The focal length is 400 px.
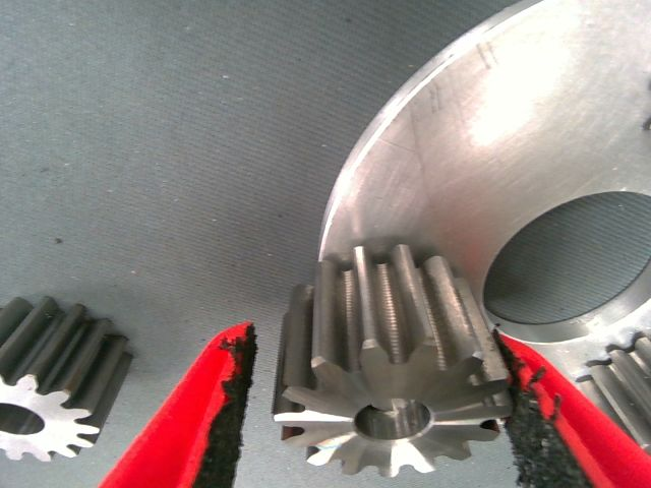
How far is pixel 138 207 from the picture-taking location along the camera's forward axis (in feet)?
0.32

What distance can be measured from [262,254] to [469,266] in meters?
0.06

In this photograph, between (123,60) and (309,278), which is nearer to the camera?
(123,60)

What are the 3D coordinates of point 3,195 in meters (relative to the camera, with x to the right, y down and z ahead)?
(-0.079, -0.013, 0.094)

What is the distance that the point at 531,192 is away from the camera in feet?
0.30

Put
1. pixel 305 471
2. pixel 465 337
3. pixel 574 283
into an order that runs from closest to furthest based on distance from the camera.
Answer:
pixel 465 337
pixel 574 283
pixel 305 471

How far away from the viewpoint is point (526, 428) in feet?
0.24

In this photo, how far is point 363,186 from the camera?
89 millimetres

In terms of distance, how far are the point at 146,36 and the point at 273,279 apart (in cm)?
6.5

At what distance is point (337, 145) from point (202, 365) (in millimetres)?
55

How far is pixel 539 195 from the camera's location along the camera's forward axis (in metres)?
0.09

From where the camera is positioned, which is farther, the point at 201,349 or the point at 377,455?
the point at 201,349

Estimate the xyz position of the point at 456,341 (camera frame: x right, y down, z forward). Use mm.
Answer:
(23, 17, 74)

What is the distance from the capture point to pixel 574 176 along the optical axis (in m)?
0.09

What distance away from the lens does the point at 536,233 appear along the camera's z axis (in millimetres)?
107

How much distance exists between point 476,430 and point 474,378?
0.01 meters

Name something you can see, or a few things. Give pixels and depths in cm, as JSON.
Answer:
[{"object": "larger gear", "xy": [392, 376], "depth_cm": 7.2}, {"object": "round metal plate", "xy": [478, 133], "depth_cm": 8.3}]

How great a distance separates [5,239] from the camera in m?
0.10
